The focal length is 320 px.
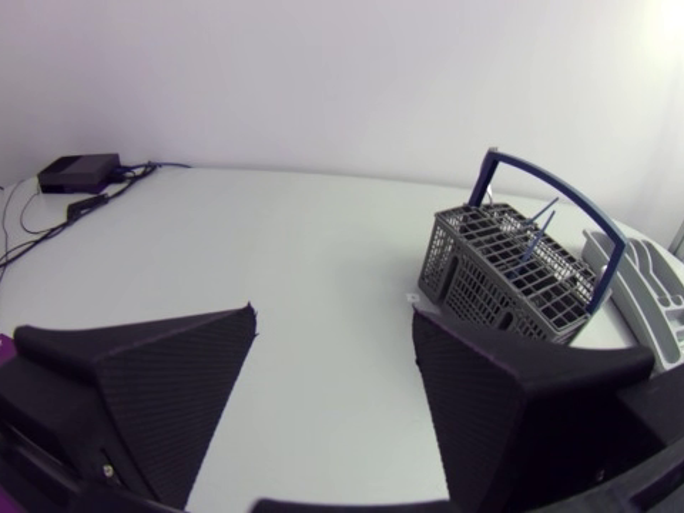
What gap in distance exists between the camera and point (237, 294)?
420 mm

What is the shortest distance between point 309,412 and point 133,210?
521 mm

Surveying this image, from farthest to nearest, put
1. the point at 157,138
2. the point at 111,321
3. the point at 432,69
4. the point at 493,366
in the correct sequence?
the point at 157,138
the point at 432,69
the point at 111,321
the point at 493,366

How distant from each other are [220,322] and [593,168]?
1.024m

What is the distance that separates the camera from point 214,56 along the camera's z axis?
21.59 inches

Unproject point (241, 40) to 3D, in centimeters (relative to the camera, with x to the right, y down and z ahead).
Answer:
(-21.2, -43.7, 53.2)

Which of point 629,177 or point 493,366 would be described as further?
point 629,177

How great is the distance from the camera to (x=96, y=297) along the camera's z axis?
14.62 inches

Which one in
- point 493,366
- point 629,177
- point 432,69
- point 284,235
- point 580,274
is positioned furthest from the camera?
point 629,177

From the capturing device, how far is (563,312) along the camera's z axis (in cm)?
26.5

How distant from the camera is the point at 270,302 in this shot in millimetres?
414

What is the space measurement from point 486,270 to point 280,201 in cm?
41.8

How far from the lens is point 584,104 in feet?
1.948

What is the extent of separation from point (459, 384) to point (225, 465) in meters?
0.283

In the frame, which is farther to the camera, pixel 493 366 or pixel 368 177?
pixel 368 177

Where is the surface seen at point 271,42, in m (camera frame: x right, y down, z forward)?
(-0.148, -0.430, 0.539)

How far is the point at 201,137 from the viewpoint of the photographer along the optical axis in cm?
66.7

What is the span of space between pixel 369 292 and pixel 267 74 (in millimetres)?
490

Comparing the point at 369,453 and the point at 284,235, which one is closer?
the point at 369,453

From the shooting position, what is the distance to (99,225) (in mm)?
499

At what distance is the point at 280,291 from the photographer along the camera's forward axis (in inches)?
17.01

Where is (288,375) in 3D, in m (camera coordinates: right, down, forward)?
(-0.059, 0.131, 0.334)

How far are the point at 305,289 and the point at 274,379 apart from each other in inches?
5.69
